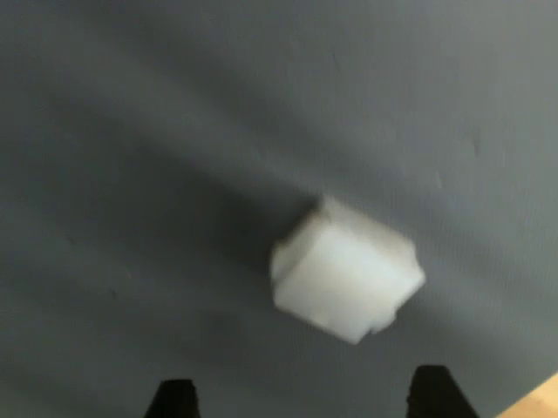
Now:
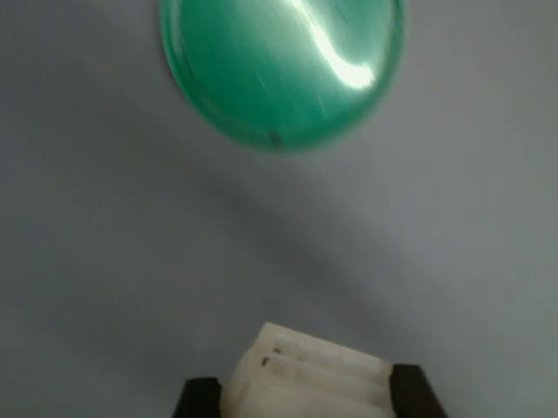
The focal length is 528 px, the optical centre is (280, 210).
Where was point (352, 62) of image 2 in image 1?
out of view
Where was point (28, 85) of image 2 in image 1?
out of view
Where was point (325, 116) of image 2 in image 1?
out of view
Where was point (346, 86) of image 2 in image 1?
out of view
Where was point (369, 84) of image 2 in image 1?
out of view
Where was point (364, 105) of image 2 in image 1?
out of view
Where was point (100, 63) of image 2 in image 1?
out of view
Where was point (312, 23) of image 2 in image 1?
out of view
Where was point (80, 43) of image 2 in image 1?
out of view
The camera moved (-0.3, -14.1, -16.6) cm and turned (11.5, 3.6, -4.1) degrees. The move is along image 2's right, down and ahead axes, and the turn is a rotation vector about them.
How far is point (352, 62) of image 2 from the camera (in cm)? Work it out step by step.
In image 1: out of view, so can't triangulate
Estimated depth ≈ 20.4 cm
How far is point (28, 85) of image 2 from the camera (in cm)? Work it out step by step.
In image 1: out of view, so can't triangulate
Estimated depth ≈ 20.7 cm
